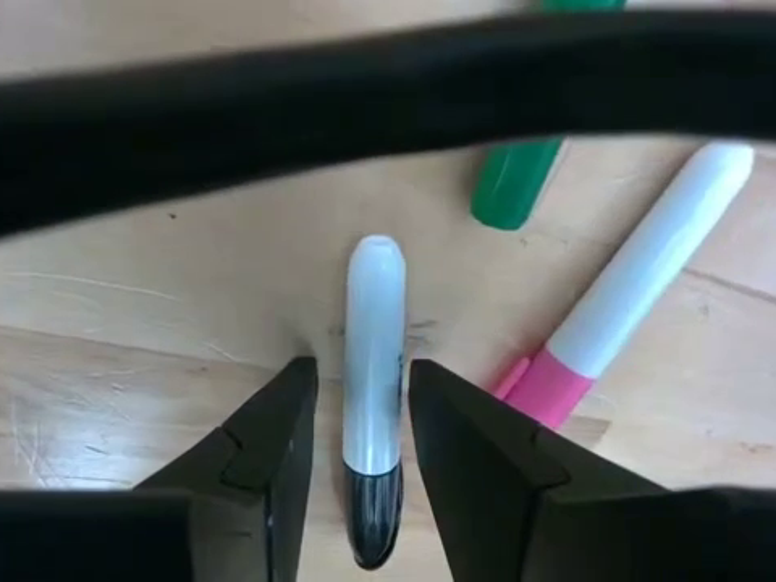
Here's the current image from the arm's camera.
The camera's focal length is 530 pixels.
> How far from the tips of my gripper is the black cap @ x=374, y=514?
The gap from the gripper tips to the black cap @ x=374, y=514 is around 38 mm.
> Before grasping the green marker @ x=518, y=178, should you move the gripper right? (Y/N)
Y.
